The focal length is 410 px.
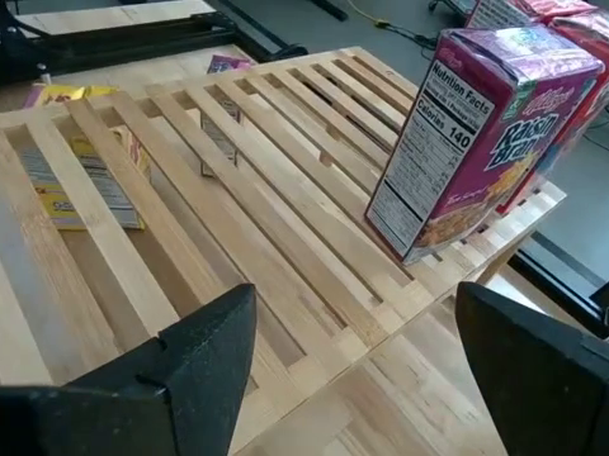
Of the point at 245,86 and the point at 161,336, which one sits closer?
the point at 161,336

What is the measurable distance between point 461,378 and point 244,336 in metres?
0.353

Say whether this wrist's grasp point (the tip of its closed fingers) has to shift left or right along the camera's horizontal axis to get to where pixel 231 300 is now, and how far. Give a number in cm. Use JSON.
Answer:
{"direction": "left", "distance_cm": 3.1}

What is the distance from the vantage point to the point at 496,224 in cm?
28.1

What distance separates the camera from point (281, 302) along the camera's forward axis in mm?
212

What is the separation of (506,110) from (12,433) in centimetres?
17.9

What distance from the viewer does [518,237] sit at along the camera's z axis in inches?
11.24

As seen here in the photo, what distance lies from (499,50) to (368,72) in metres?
0.235

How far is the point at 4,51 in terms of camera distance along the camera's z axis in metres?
0.549

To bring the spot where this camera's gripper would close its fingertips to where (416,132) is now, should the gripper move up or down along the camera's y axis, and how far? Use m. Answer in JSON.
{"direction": "up", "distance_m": 0.066}

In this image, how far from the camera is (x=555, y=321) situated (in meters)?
0.078

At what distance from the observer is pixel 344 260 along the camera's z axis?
0.238 metres

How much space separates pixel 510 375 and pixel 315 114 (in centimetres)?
28.7

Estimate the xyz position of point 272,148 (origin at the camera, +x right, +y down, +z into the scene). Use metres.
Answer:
(-0.028, -0.071, 0.371)

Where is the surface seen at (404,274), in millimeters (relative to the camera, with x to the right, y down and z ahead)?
(58, 27, 238)

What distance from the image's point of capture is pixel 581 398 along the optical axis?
0.060m

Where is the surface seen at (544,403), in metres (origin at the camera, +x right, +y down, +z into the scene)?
(0.042, 0.030, 0.068)

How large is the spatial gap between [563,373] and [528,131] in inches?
6.15

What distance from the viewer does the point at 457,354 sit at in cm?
39.8

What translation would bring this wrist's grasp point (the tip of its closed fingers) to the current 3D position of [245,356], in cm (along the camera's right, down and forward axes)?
(-2.9, 1.1, -1.5)

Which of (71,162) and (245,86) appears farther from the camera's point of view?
(245,86)

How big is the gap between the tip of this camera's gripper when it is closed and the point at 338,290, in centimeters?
11.6

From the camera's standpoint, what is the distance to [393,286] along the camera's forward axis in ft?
0.756

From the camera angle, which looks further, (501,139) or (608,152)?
(608,152)

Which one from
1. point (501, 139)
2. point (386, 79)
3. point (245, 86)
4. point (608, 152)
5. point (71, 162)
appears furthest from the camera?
point (608, 152)

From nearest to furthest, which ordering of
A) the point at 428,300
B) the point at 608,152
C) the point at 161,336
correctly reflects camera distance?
the point at 161,336 → the point at 428,300 → the point at 608,152

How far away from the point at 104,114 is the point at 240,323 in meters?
0.254
